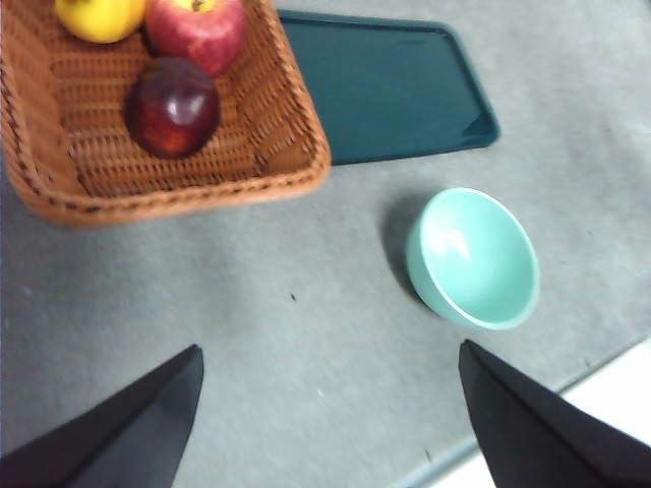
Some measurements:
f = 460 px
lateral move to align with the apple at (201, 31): 9 cm left
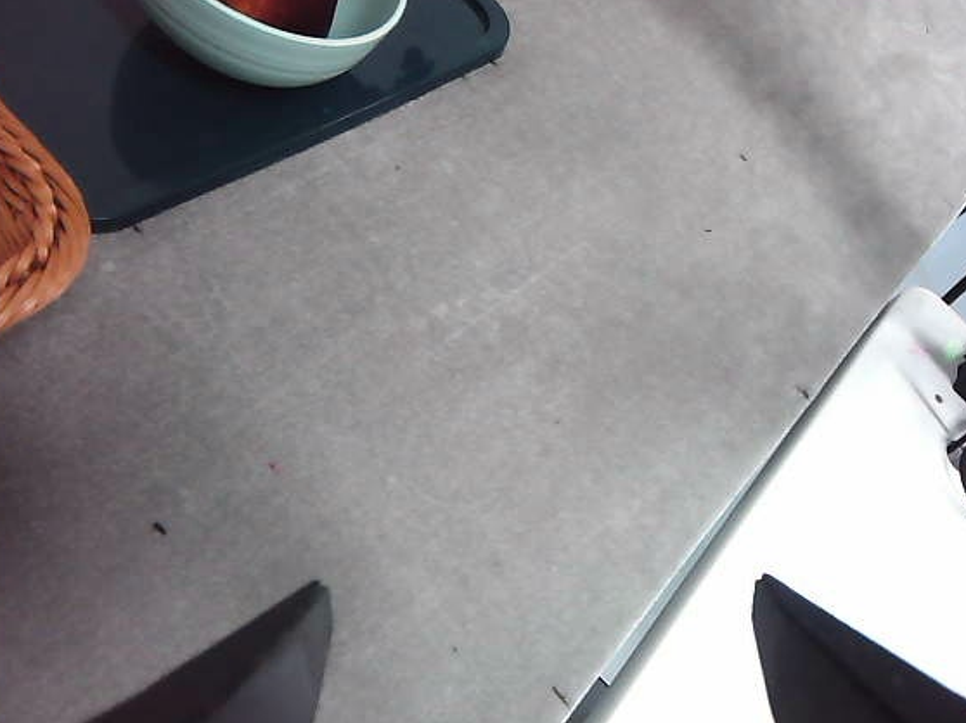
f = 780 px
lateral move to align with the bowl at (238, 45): 12 cm left
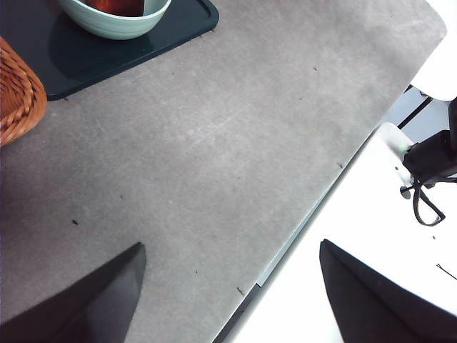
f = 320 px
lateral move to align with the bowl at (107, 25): 12 cm left
